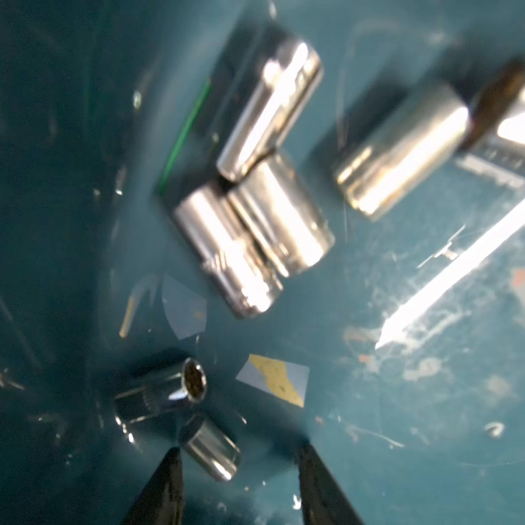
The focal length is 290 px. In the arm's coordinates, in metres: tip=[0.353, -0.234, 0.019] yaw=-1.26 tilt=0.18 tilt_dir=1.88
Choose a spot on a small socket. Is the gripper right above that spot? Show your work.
Small socket: pixel (209, 447)
Going straight down, the gripper lands at: (242, 438)
Error right in the image ≈ -0.008 m
Error up in the image ≈ 0.004 m
Image right, in the arm's axes = (cos(yaw), sin(yaw)) = (cos(-1.26), sin(-1.26)) = (0.306, -0.952)
Image up, in the arm's axes = (-sin(yaw), cos(yaw)) = (0.952, 0.306)
Move = error right · image right + error up · image up = -0.008 · (0.306, -0.952) + 0.004 · (0.952, 0.306) = (0.001, 0.009) m
Target = tip + move = (0.353, -0.234) + (0.001, 0.009) = (0.354, -0.225) m
Length of the move = √(0.001² + 0.009²) = 0.009 m
Lined up (within 0.02 m)? 0.009 < 0.02, so yes
